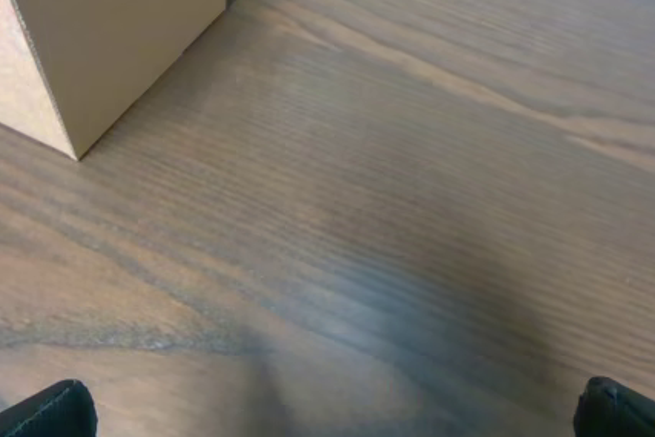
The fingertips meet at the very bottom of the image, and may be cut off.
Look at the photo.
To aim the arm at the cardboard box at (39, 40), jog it 102 mm left and 62 mm up.
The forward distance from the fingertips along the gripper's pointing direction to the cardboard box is 113 mm.
